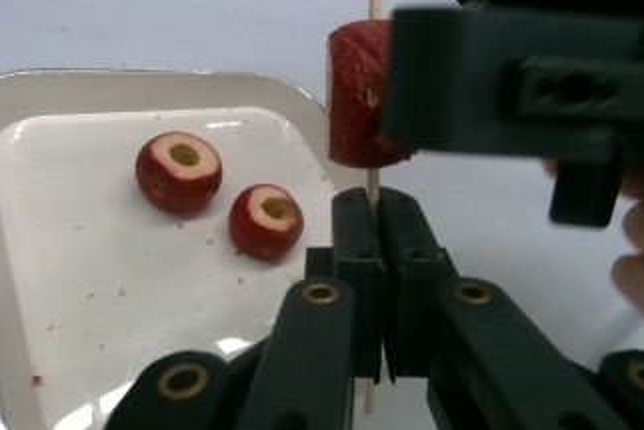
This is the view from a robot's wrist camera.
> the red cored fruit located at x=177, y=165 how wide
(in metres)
0.030
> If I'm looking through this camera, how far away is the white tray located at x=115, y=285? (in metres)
0.143
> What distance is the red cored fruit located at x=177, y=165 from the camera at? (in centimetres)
15.8
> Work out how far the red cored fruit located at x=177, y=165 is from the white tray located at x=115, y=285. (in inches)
1.8
